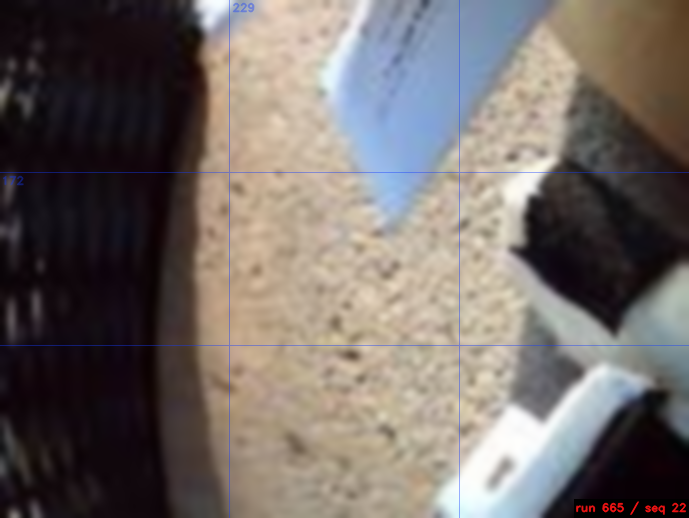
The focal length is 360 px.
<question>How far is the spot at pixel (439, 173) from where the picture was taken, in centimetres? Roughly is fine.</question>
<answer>8 cm</answer>
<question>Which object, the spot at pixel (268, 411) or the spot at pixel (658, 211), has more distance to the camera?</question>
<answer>the spot at pixel (268, 411)</answer>
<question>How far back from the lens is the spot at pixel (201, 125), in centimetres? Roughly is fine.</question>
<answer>13 cm</answer>
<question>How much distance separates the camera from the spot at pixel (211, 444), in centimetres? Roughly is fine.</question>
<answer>13 cm</answer>
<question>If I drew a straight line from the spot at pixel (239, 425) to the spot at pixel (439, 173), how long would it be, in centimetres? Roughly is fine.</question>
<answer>10 cm</answer>
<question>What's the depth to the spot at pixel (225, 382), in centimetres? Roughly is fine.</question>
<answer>12 cm</answer>
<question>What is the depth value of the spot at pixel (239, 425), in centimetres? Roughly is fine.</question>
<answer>12 cm</answer>
